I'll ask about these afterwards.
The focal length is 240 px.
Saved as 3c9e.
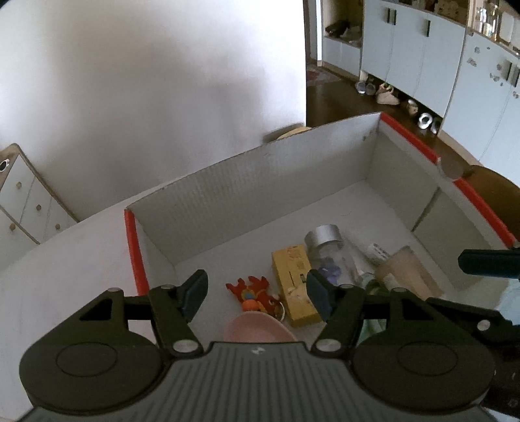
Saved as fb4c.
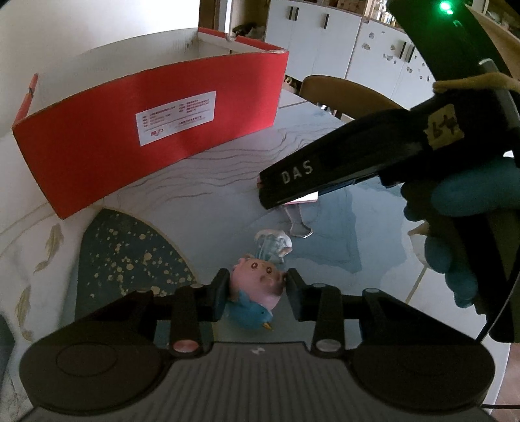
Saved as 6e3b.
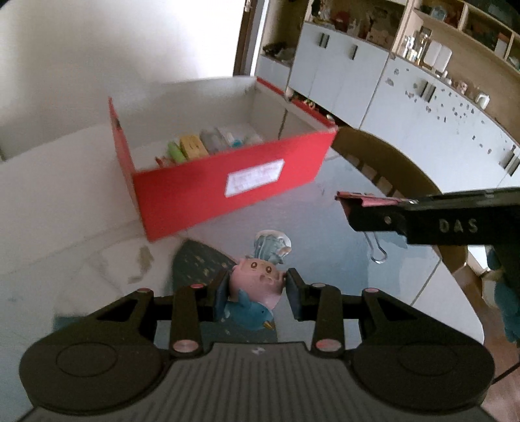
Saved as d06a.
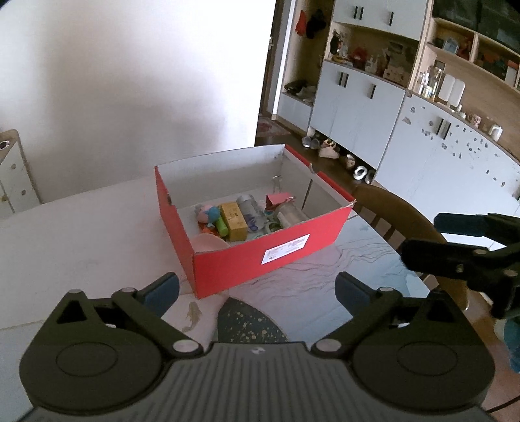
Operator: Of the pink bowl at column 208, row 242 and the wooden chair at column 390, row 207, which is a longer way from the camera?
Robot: the wooden chair
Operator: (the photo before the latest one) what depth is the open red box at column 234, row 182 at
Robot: 27.9 centimetres
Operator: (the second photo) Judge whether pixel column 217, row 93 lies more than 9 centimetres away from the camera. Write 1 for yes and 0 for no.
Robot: 1
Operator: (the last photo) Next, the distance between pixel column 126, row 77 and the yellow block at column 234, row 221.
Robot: 92.5 centimetres
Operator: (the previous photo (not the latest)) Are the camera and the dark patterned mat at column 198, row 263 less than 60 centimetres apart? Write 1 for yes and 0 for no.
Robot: 1
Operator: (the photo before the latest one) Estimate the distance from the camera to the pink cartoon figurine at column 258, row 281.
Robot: 13.4 centimetres
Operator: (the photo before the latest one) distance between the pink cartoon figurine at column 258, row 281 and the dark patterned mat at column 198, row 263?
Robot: 15.1 centimetres
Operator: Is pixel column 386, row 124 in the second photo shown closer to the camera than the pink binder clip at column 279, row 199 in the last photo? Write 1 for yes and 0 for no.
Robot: 1
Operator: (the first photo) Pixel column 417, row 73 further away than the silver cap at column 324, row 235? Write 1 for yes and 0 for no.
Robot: 1
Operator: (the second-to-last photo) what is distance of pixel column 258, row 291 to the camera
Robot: 13.3 centimetres
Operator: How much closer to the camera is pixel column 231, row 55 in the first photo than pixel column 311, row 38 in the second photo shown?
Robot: 86.6 centimetres
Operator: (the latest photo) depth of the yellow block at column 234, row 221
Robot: 42.2 centimetres
